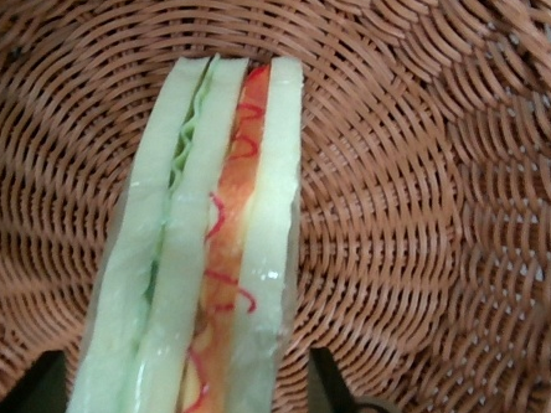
What distance separates the spot at pixel [535, 275] from the camera? Round it.
=> approx. 18 cm
In this photo, does the spot at pixel [449, 53] lie less than 30 cm from the point the shot was taken from?
=> yep
Does this frame include the sandwich?
=> yep
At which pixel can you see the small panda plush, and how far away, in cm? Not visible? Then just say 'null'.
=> null
